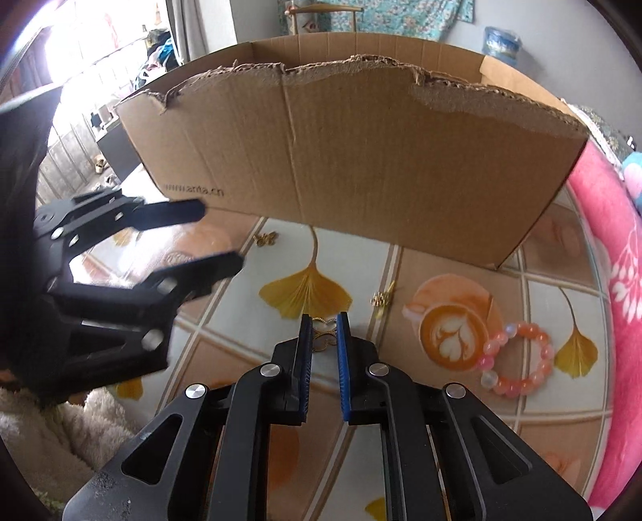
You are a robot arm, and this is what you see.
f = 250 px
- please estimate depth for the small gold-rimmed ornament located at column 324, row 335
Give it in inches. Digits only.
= 5.0
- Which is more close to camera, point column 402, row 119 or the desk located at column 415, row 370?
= point column 402, row 119
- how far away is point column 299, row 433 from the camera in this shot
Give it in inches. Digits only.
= 3.9
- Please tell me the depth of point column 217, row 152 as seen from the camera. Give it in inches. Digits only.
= 5.2
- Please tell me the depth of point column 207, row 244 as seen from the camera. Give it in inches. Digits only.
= 6.6
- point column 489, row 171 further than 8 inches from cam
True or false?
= false
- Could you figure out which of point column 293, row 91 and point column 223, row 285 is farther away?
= point column 223, row 285
